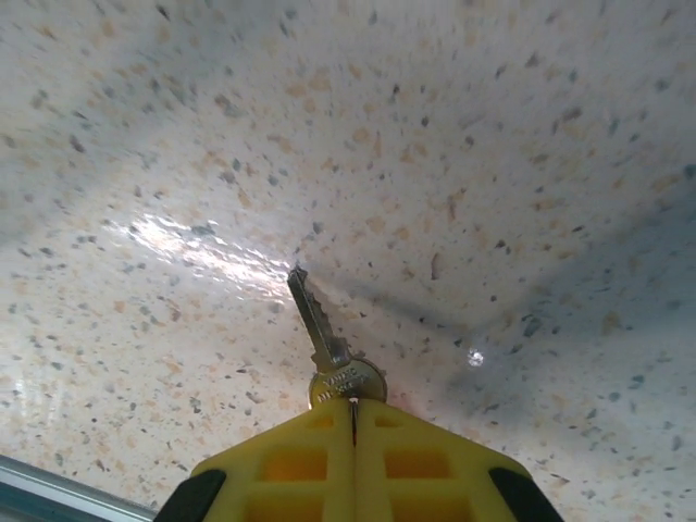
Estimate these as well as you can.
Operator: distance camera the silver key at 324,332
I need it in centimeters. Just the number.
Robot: 10.3
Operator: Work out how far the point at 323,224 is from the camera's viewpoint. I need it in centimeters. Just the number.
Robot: 9.5
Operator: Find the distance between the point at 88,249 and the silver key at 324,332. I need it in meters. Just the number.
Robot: 0.062
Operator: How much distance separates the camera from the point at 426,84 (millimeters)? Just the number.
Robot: 83
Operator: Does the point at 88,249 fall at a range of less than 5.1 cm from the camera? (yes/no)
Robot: No.
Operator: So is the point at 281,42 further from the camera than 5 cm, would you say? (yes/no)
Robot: Yes.
